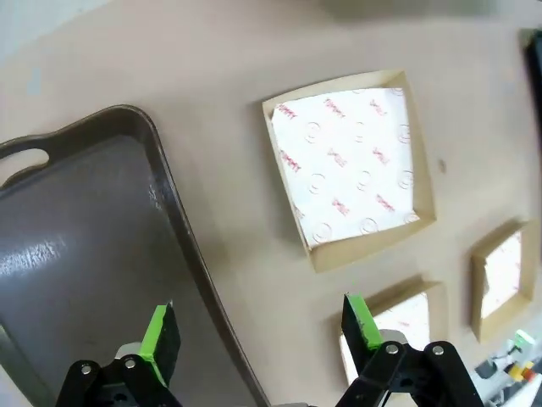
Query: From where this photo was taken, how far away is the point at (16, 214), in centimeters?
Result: It's roughly 22.2 cm from the lens.
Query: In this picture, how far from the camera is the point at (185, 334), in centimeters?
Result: Estimated at 27.2 cm.
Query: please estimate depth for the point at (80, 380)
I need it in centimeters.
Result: Estimated at 7.5 cm.
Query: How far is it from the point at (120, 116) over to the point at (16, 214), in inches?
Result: Straight line: 5.7 in.
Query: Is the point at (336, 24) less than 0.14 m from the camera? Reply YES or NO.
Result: NO
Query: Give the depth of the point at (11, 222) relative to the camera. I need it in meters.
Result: About 0.221 m from the camera.
